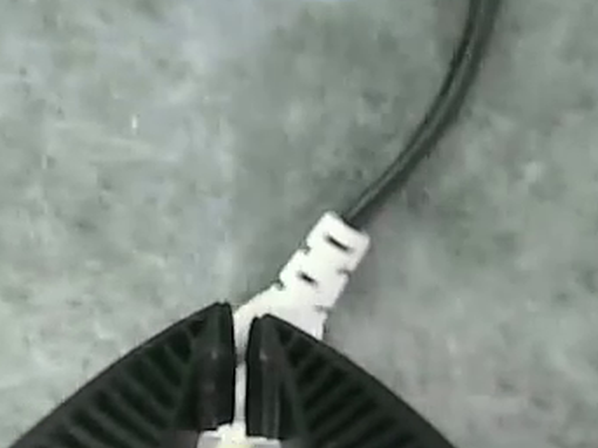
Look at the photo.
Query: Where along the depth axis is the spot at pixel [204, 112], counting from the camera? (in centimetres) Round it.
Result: 12
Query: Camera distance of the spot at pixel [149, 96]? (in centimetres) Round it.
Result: 12
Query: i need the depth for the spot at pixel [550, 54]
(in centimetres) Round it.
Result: 12
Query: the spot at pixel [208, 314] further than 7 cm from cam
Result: yes
